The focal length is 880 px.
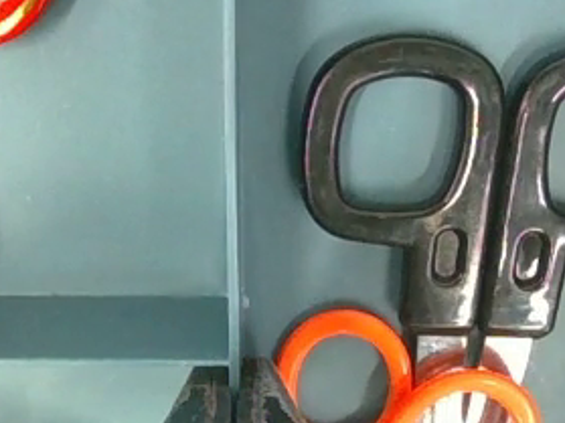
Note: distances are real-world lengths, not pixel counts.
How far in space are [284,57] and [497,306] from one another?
5.4cm

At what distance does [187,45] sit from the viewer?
0.450ft

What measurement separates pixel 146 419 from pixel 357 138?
2.44 inches

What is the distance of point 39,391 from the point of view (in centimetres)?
15.0

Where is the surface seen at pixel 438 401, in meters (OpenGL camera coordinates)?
(0.027, -0.034, -0.153)

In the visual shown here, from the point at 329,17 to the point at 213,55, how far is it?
0.02 meters

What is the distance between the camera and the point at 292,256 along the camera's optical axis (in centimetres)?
14.7

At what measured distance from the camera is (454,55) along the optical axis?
0.14 metres

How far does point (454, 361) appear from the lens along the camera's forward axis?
0.15 m

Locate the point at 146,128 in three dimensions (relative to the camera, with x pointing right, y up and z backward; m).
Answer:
(-0.022, 0.013, -0.140)

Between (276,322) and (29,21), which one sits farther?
(276,322)

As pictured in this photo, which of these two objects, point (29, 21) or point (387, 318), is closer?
point (29, 21)

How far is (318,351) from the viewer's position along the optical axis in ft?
0.50

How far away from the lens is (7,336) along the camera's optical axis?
0.14 metres

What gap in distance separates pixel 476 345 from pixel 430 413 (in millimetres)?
16

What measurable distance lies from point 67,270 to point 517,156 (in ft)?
0.25

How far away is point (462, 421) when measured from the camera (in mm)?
156

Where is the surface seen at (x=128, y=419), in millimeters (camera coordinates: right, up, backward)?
(-28, -37, -153)

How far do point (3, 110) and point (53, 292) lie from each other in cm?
3.1

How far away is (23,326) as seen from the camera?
13.7 centimetres
